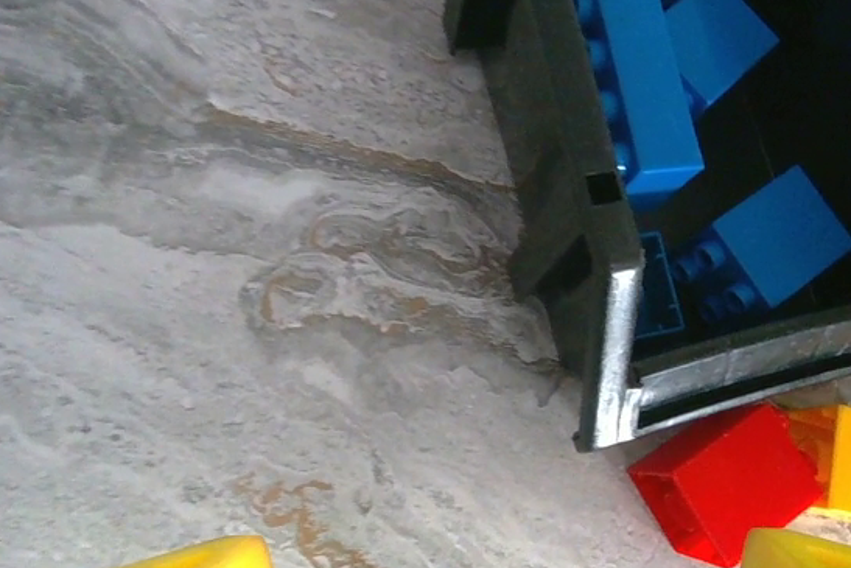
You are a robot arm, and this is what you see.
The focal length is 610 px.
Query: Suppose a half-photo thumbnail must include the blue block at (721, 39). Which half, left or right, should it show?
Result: right
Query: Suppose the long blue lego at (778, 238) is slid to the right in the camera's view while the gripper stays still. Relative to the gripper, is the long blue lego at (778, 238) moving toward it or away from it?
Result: away from it
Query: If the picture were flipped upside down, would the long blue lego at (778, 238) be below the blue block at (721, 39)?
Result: no
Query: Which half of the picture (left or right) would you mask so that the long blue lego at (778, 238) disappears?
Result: right
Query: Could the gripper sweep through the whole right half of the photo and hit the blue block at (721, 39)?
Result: yes
